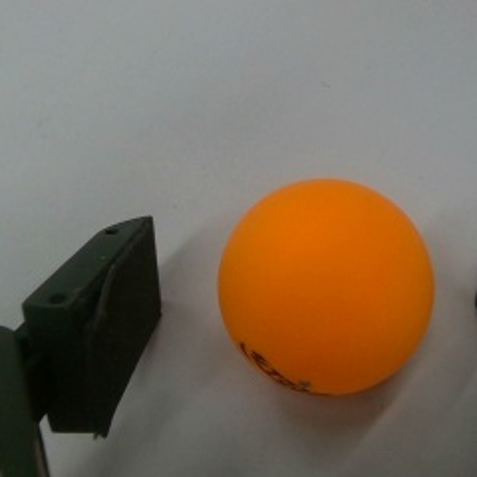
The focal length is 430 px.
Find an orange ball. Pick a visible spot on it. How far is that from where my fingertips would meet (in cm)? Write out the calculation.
Where the fingertips would meet: pixel (312, 246), depth ≈ 11.2 cm
Orange ball: pixel (326, 287), depth ≈ 6.8 cm
Ahead = object depth - fingertip depth = 6.8 - 11.2 = -4.4 cm
Right of the fingertips ≈ -0.2 cm
Down from the fingertips ≈ 0.6 cm
Straight-line distance = sqrt(ahead^2 + right^2 + down^2) = sqrt((-4.4)^2 + (-0.2)^2 + 0.6^2) = 4.4 cm
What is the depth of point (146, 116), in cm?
13.0
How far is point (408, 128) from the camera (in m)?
0.126
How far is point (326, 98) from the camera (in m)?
0.132
